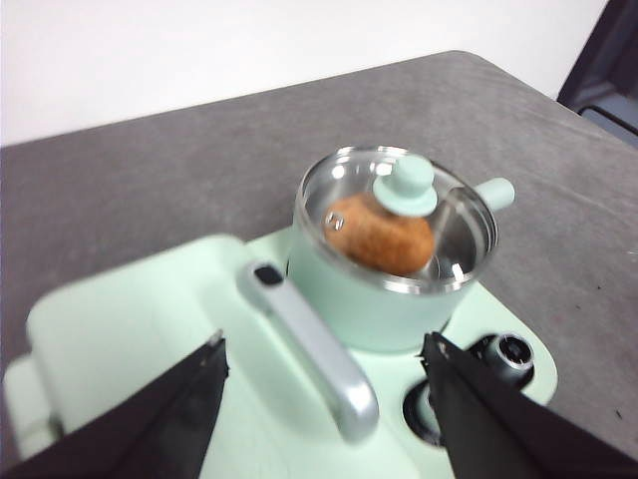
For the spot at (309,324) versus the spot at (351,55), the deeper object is the spot at (351,55).
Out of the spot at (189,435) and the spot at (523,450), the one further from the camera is the spot at (189,435).
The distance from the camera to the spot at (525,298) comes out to 510 mm.
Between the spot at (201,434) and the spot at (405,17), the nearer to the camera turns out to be the spot at (201,434).
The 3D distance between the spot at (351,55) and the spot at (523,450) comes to 802 mm.
